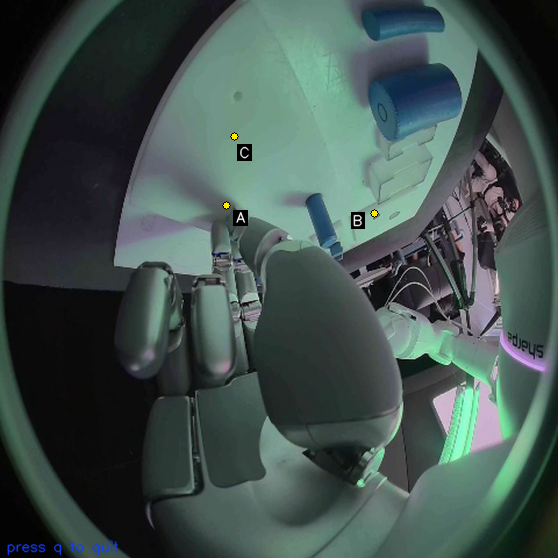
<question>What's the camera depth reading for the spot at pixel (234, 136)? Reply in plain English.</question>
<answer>Around 2.9 inches.</answer>
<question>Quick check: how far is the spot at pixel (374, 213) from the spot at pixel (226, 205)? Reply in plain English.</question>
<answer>Just about 8.3 inches.</answer>
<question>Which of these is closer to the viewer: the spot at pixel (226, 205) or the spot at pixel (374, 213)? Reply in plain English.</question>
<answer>The spot at pixel (226, 205) is closer.</answer>
